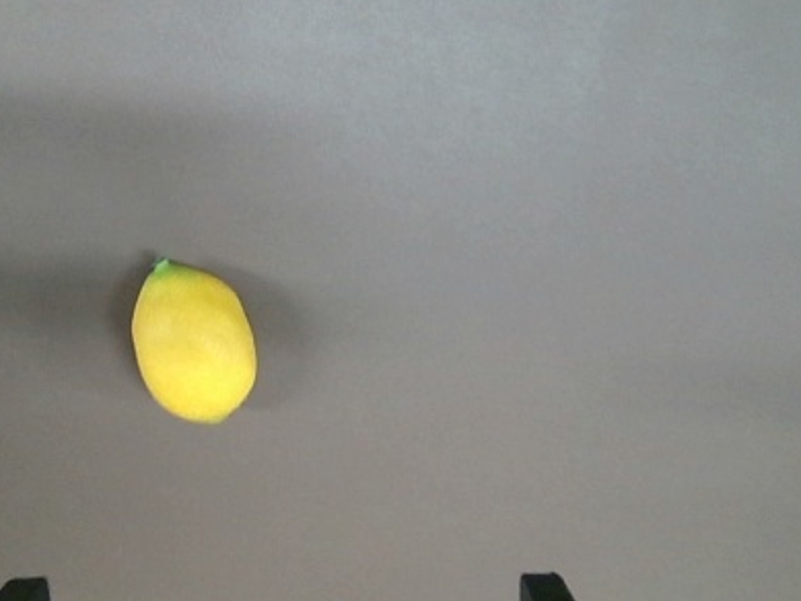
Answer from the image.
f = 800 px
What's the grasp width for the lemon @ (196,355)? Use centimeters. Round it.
7 centimeters.
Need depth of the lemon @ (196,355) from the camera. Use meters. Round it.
0.40 meters.
